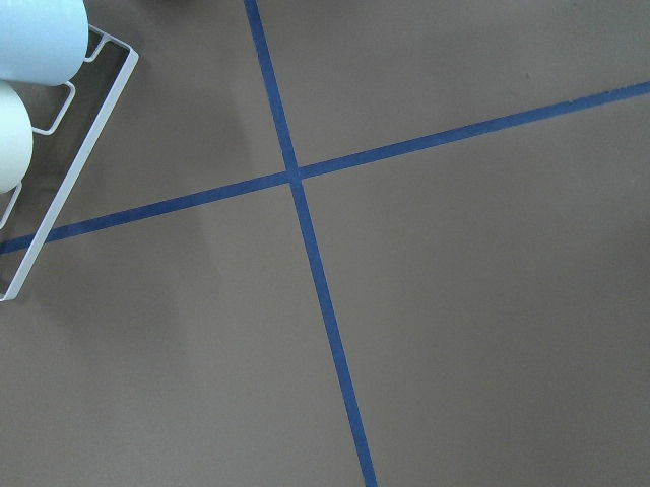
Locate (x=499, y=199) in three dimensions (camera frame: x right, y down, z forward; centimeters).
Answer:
(14.2, -3.9, 38.7)

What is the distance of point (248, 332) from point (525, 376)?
0.754 ft

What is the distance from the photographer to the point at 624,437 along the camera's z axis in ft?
1.271

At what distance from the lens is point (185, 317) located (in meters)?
0.385

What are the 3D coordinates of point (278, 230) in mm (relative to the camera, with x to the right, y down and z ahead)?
(-38, -13, 386)

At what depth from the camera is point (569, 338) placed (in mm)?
387

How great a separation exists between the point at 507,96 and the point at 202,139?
252mm

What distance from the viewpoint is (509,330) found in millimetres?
387

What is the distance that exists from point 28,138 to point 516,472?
17.08 inches

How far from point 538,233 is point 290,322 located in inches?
8.49

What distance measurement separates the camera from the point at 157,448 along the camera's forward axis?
384 millimetres

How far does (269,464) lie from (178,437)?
7.7 cm

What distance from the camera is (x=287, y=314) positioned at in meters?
0.386

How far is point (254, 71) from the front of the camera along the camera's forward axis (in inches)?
15.22

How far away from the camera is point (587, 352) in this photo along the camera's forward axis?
387 mm

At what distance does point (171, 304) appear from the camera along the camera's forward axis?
385 mm

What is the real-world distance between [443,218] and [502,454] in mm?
199

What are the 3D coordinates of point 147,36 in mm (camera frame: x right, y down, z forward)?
(-145, -172, 386)
